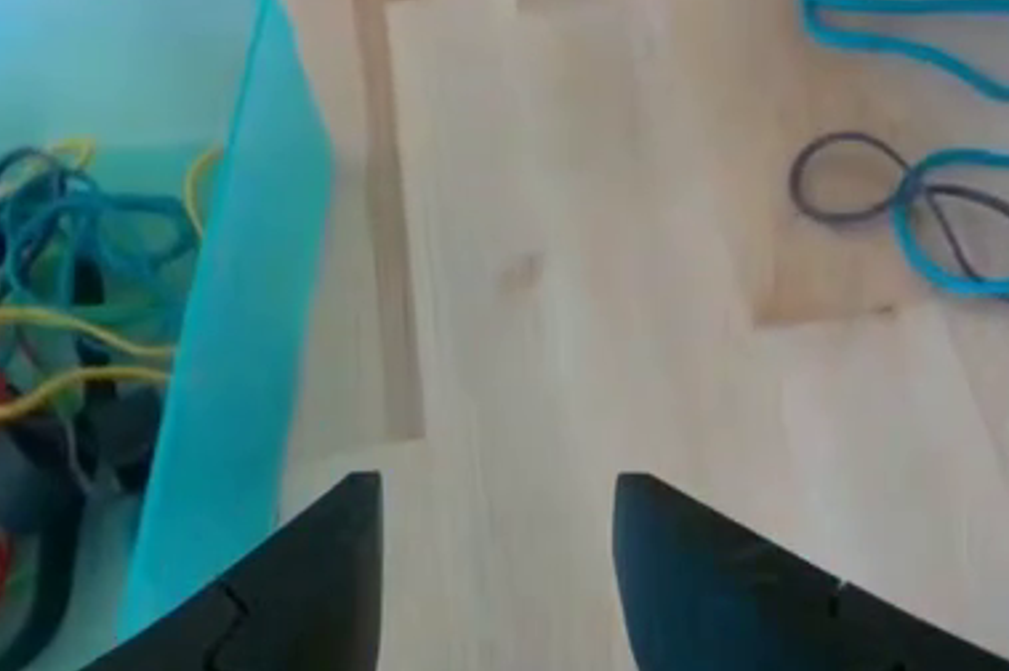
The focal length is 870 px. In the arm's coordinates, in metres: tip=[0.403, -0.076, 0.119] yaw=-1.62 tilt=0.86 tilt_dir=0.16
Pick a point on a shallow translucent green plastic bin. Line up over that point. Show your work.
Shallow translucent green plastic bin: at (134, 57)
Going straight down, the gripper lands at: (577, 650)
Gap right in the image: about -0.116 m
Gap up in the image: about 0.171 m
Image right, in the arm's axes = (cos(yaw), sin(yaw)) = (cos(-1.62), sin(-1.62)) = (-0.049, -0.999)
Image up, in the arm's axes = (-sin(yaw), cos(yaw)) = (0.999, -0.049)
Move = gap right * image right + gap up * image up = -0.116 * (-0.049, -0.999) + 0.171 * (0.999, -0.049) = (0.177, 0.108) m
Target = tip + move = (0.403, -0.076) + (0.177, 0.108) = (0.580, 0.032) m
Length of the move = sqrt(0.177^2 + 0.108^2) = 0.207 m
Lined up already (within 0.02 m)? 0.207 >= 0.02, so no
